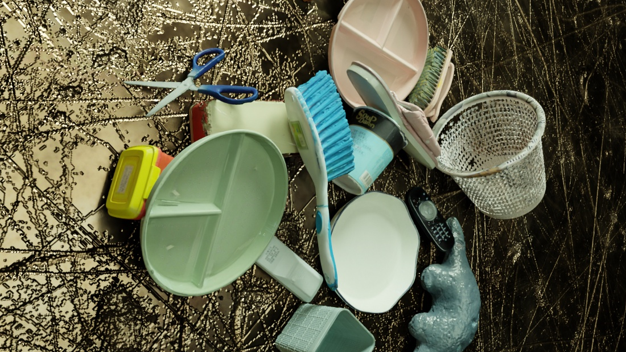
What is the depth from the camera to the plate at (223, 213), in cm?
68.2
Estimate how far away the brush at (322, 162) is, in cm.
77.7
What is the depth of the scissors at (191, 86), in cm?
70.0
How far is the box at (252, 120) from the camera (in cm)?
75.5
